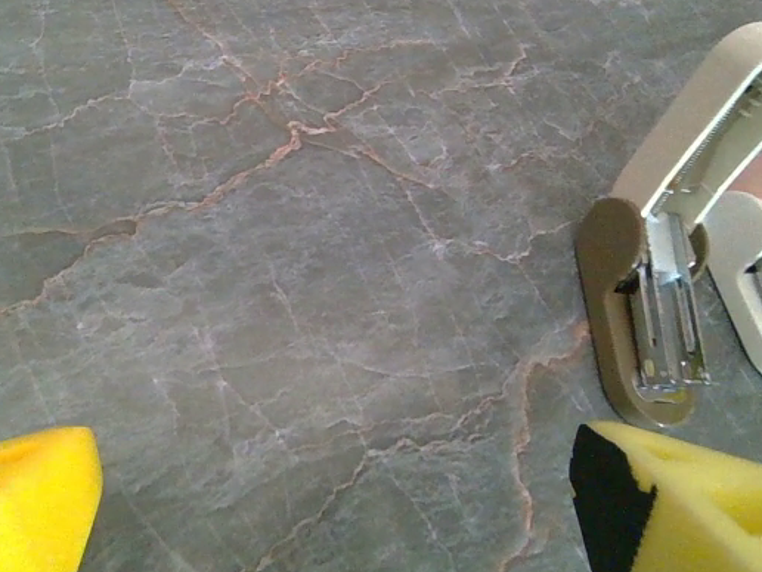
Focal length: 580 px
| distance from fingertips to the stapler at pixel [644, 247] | 12.0 centimetres. |
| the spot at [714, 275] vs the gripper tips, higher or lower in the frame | Higher. |
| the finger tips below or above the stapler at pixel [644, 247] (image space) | Below. |
